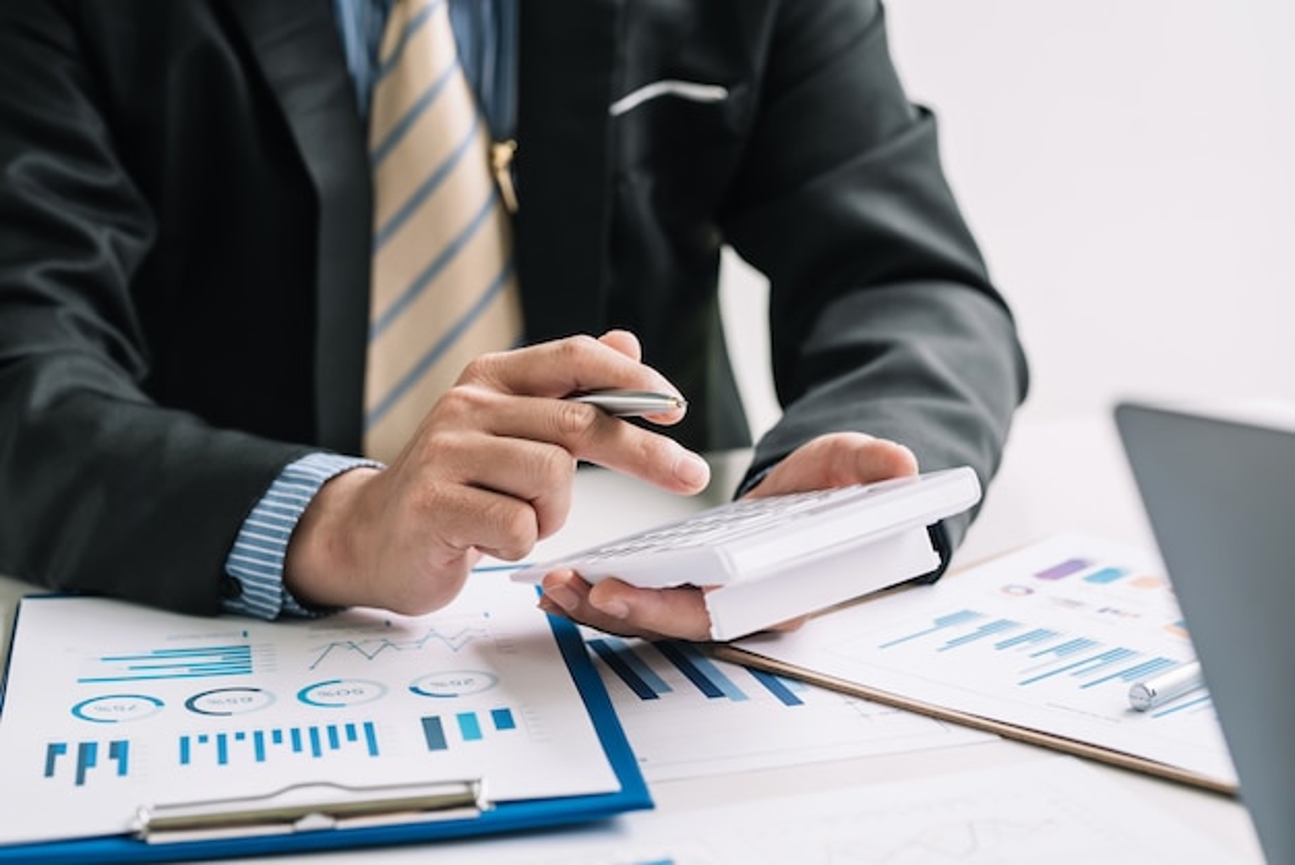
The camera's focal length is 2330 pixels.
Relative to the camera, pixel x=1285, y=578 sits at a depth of sixty-five centimetres.
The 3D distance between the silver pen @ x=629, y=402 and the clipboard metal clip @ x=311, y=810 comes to twenty-one centimetres.
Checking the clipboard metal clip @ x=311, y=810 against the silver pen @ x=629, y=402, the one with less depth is the clipboard metal clip.
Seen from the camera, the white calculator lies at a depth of eighty-three centimetres.
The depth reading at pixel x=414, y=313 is one hundred twenty-two centimetres.
